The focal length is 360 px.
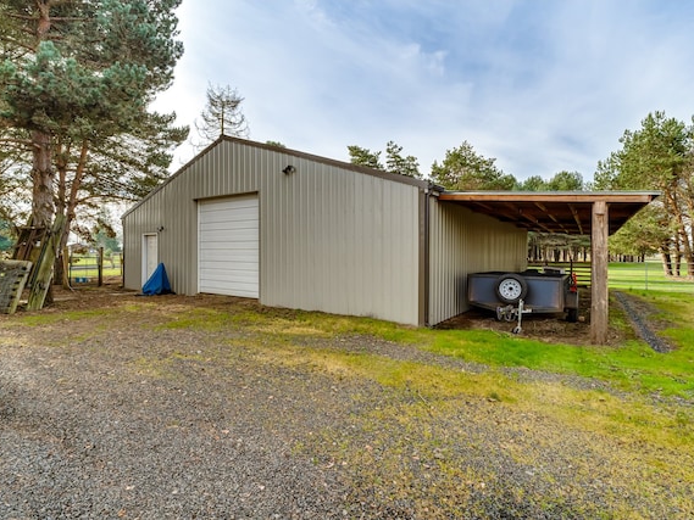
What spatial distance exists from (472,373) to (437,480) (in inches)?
82.2

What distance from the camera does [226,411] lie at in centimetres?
286

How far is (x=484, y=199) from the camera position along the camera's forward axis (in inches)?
244

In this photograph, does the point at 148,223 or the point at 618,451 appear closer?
the point at 618,451

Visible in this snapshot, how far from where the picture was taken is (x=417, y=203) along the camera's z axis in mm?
6146

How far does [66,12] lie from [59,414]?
988 centimetres

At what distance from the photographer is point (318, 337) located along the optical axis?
5.43 metres

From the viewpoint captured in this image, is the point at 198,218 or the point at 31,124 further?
the point at 198,218

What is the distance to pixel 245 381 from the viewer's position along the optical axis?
3.54m

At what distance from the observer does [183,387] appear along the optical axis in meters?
3.33

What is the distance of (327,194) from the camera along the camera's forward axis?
721 cm

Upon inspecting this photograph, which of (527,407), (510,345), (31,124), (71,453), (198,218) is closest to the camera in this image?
(71,453)

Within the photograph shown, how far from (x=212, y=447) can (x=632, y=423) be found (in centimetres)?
306

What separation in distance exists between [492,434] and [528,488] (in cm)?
62

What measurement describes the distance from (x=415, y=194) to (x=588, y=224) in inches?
286

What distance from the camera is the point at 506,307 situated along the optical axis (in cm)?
684

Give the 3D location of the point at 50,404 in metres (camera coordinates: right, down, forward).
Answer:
(-2.43, 1.19, 2.88)

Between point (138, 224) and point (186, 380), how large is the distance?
9.31m

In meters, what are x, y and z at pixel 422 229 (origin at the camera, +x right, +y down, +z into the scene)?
(1.25, -0.51, 6.11)

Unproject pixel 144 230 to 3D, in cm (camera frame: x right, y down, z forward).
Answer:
(-620, -90, 1087)

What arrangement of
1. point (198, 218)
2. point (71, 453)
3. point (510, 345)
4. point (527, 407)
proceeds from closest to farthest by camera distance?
1. point (71, 453)
2. point (527, 407)
3. point (510, 345)
4. point (198, 218)

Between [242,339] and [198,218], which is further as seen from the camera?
[198,218]

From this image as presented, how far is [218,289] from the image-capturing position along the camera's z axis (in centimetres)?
941
